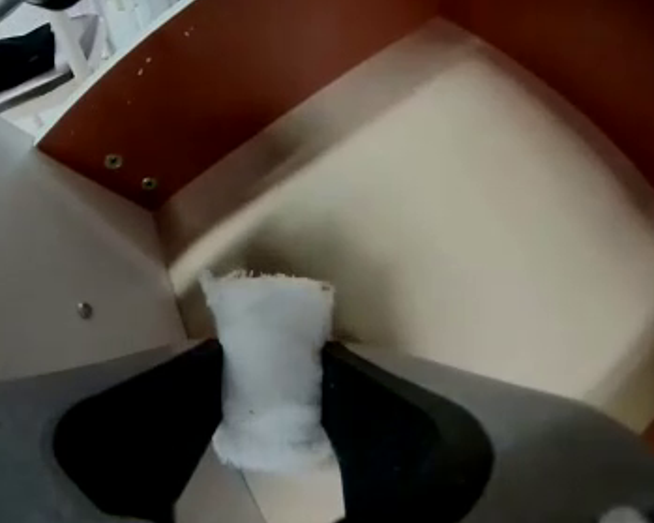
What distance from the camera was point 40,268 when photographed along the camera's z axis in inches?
3.29

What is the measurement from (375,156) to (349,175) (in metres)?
0.020

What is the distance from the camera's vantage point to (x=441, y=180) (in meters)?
0.152

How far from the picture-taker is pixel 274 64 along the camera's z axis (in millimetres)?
142

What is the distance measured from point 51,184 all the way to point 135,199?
6.7 centimetres

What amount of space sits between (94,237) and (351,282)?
0.142 m

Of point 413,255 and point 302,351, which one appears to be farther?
point 413,255

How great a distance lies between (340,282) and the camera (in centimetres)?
15.4

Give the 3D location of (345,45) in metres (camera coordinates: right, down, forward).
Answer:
(0.018, -0.140, 0.156)

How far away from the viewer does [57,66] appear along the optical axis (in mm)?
243

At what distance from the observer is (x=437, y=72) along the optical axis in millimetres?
163

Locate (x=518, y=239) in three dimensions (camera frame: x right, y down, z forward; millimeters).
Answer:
(98, -8, 137)

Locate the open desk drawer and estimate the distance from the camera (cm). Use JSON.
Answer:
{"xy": [505, 199], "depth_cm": 14.2}

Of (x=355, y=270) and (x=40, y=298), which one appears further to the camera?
(x=355, y=270)

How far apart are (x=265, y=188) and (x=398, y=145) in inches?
3.45

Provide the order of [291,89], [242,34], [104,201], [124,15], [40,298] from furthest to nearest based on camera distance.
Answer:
[124,15], [291,89], [104,201], [242,34], [40,298]

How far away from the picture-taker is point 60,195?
106 mm

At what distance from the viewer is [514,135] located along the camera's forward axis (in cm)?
14.5
